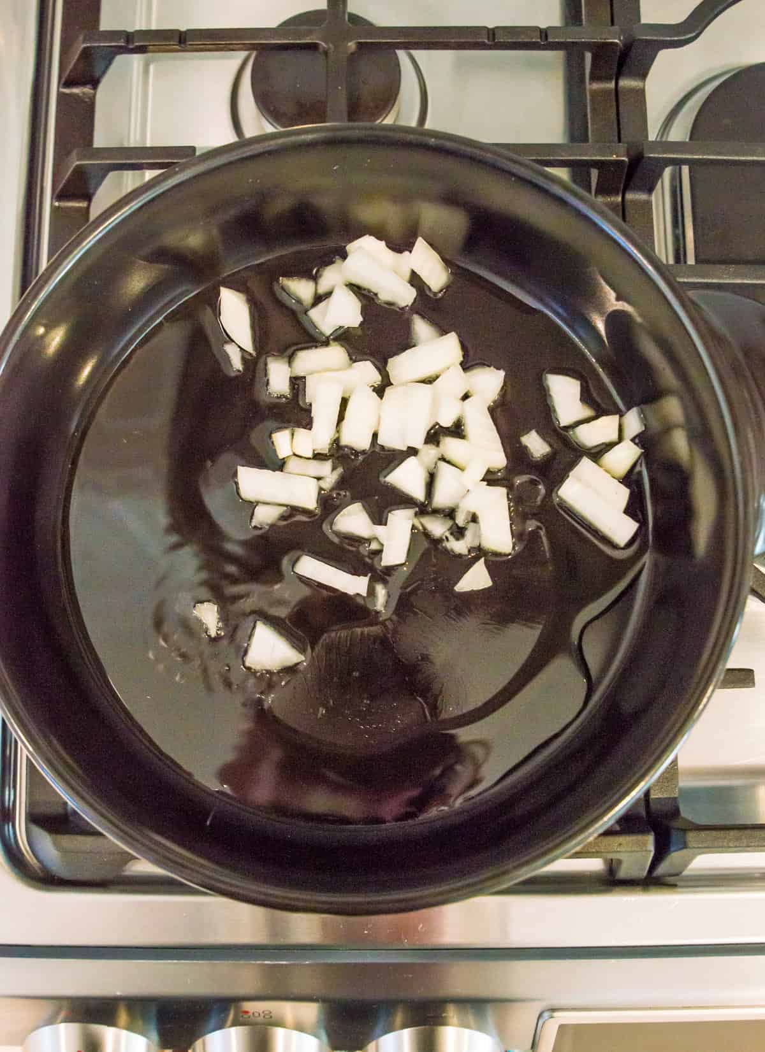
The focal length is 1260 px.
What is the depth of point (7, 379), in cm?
43.5
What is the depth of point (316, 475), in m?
0.46
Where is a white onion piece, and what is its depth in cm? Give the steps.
Pixel: (597, 511)
Edge pixels: (562, 484), (632, 538)
Apparent span = sqrt((632 - 562)**2 + (538 - 484)**2) = 88 px
Actual span ~ 3.1 cm
Depth = focal length * actual span / apparent span = 1260 * 3.1 / 88 = 44.4 cm
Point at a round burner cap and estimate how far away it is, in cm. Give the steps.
Pixel: (307, 80)
Edge pixels: (252, 81), (400, 78)
Apparent span = sqrt((400 - 252)**2 + (81 - 78)**2) = 148 px
Actual span ~ 5.4 cm
Depth = focal length * actual span / apparent span = 1260 * 5.4 / 148 = 46.0 cm
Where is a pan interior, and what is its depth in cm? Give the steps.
Pixel: (360, 666)
Edge pixels: (78, 460), (600, 691)
Apparent span = sqrt((600 - 78)**2 + (691 - 460)**2) = 571 px
Actual span ~ 20.4 cm
Depth = focal length * actual span / apparent span = 1260 * 20.4 / 571 = 45.0 cm
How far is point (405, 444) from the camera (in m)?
0.46
